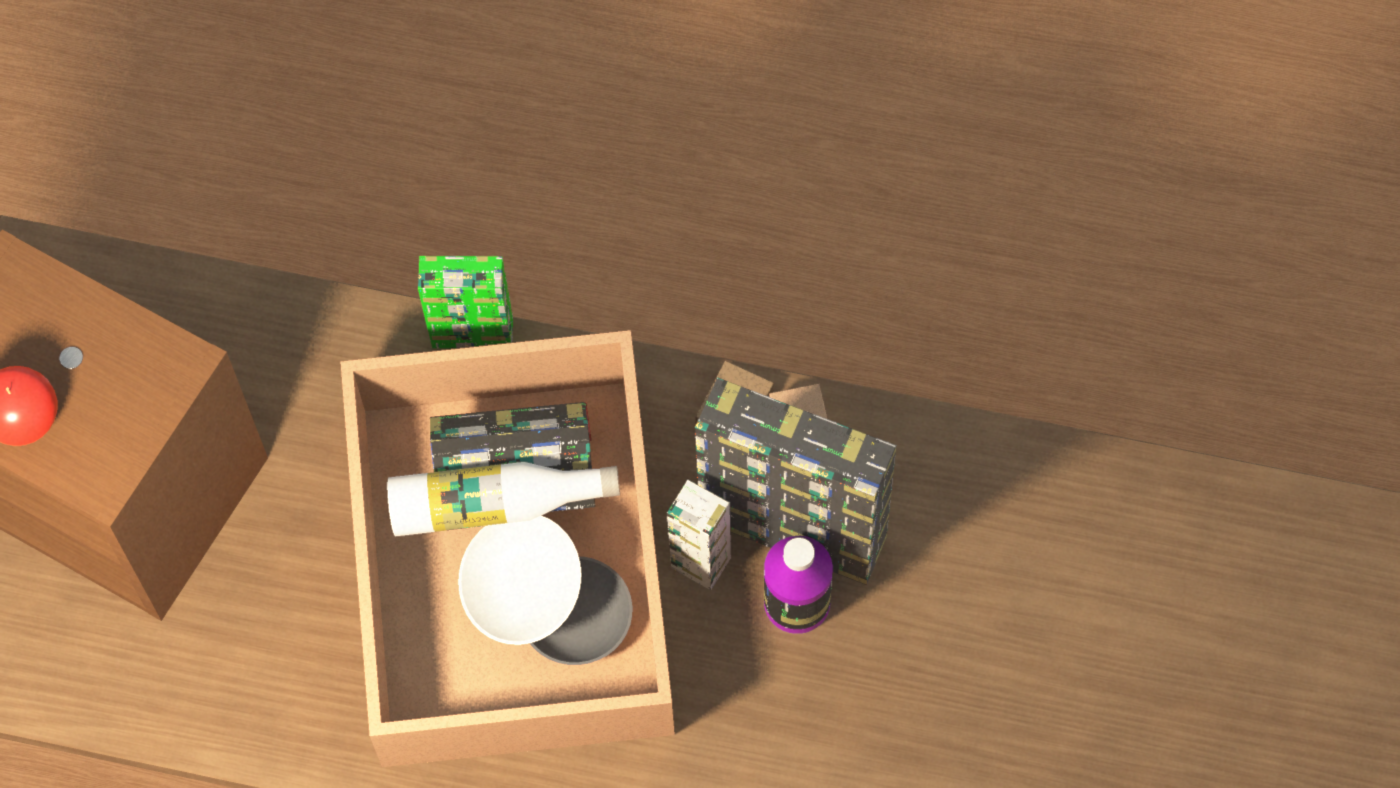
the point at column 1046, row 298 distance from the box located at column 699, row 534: 121 centimetres.
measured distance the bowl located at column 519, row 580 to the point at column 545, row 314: 102 centimetres.
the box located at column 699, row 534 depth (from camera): 345 centimetres.
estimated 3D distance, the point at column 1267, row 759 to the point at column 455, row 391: 92 centimetres.
